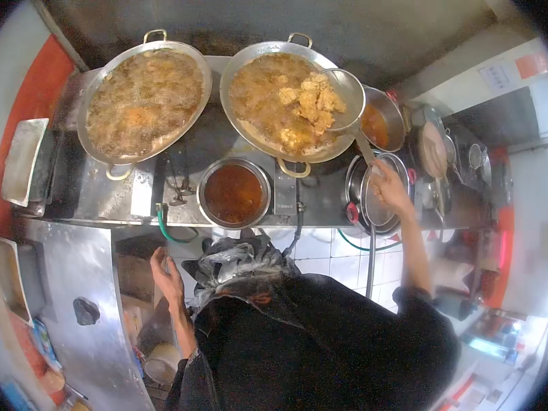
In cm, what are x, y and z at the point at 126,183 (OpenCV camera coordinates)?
(-58.6, -8.8, 68.6)

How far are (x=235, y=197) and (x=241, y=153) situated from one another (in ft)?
0.590

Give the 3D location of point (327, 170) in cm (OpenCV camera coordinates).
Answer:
(21.5, -14.1, 81.2)

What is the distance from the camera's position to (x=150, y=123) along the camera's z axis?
0.510 metres

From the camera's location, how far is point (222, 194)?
73.1cm

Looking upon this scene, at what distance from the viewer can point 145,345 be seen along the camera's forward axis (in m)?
0.940

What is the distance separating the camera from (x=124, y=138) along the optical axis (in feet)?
1.600

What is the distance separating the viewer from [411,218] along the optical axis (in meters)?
0.373

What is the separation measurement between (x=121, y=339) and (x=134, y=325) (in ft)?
2.156

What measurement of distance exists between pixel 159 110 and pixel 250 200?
0.439 meters

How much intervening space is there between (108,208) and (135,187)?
0.608 ft

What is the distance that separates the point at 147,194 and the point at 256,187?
1.313 ft

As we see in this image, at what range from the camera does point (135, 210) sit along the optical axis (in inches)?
25.24

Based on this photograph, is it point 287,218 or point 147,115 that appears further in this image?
point 287,218

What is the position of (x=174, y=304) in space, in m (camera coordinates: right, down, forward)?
(-0.250, 0.248, 0.443)

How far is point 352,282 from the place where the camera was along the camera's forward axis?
5.686ft

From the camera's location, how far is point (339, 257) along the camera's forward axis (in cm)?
164.7

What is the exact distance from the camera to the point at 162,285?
1.482 ft

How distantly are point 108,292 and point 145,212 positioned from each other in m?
0.319
